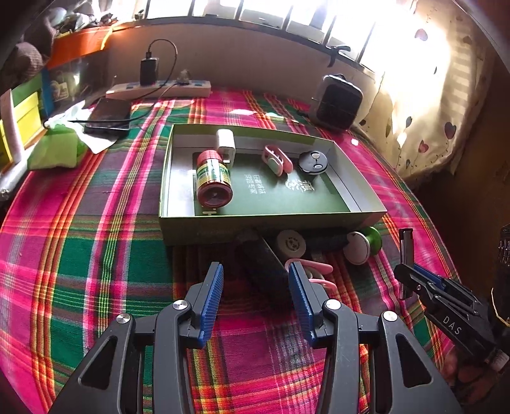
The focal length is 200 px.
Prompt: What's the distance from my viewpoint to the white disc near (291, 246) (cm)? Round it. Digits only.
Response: 16

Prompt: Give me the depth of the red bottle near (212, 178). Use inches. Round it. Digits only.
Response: 6

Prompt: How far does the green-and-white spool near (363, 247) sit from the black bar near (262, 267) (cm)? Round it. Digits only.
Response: 10

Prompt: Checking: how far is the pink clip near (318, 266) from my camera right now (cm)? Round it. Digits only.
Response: 15

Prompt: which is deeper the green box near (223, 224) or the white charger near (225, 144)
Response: white charger

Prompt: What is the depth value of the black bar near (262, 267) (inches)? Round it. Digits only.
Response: 5

